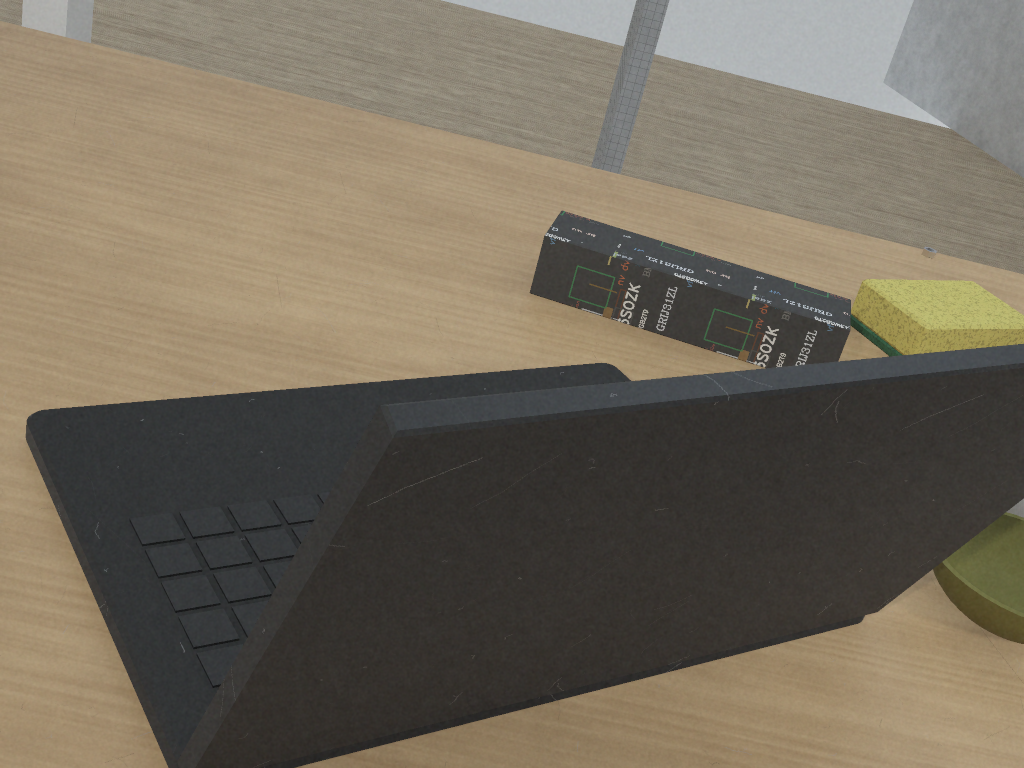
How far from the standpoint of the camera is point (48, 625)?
44.1 centimetres

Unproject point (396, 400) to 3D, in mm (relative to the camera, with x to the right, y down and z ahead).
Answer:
(-54, 8, 602)

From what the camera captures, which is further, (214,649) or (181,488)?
(181,488)

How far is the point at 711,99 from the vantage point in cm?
467.0

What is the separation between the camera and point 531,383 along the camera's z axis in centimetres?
64.7

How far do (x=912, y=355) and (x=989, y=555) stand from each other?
30.3 cm

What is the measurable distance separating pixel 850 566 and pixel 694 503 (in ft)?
0.469

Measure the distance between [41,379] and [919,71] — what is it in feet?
17.453

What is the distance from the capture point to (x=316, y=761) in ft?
1.352

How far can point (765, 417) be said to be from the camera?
1.051 ft

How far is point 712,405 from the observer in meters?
0.302

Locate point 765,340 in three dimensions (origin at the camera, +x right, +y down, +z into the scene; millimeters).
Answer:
(147, -25, 748)

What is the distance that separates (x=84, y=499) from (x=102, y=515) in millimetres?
12

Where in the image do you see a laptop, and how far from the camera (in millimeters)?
[507,533], 318 millimeters

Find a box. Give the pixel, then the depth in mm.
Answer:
(689, 295), 747 mm

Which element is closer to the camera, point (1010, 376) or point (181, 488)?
point (1010, 376)

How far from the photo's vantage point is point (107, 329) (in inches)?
24.48

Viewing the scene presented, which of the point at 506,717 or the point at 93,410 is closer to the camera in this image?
the point at 506,717

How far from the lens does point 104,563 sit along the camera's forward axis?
456 mm
